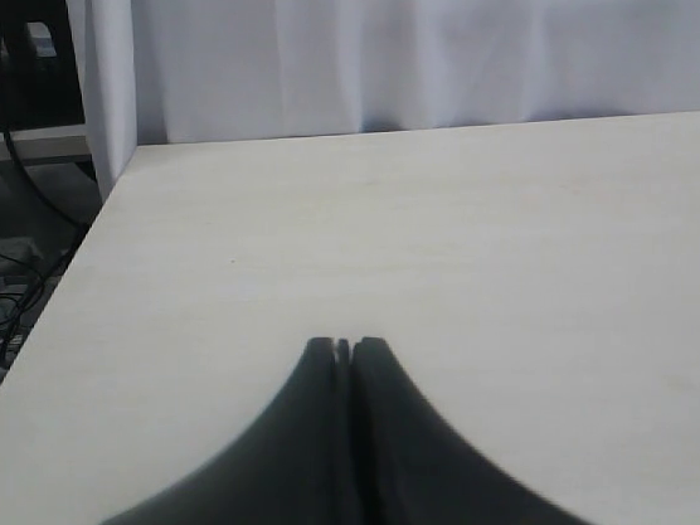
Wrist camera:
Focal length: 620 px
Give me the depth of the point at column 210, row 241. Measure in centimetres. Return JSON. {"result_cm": 51.0}
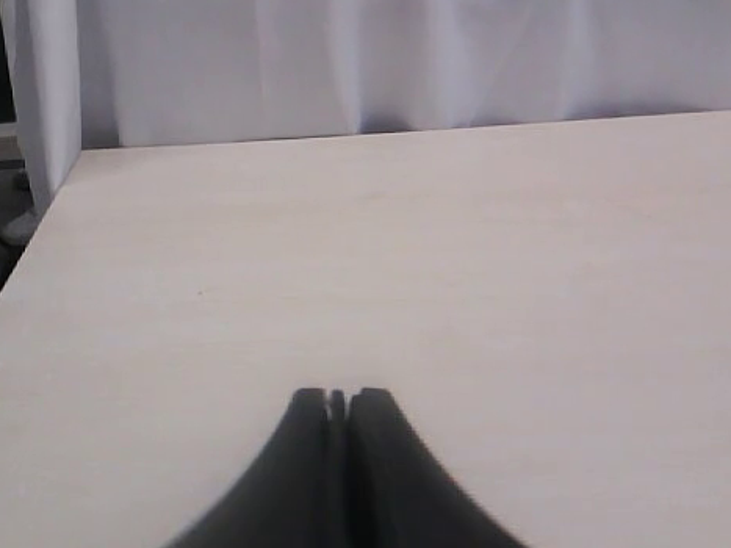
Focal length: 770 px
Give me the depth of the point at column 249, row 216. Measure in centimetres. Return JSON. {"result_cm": 56.2}
